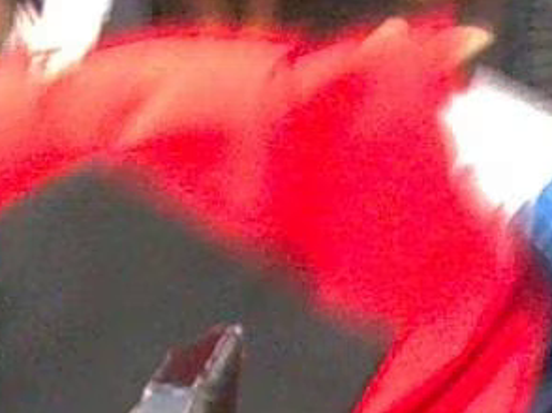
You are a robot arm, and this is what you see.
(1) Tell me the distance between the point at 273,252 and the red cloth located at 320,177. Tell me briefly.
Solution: I'd say 2.9 cm.
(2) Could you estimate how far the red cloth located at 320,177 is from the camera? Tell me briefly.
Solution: 25.4 cm from the camera.
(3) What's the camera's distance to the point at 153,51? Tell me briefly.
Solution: 29.4 cm from the camera.
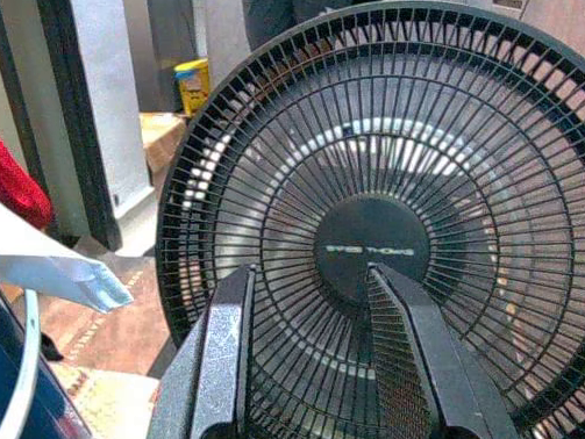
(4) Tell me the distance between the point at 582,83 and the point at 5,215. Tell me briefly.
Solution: I'd say 33.6 cm.
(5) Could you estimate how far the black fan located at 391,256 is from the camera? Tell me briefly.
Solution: 31.7 cm from the camera.
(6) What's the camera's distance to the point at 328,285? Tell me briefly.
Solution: 32.9 cm from the camera.
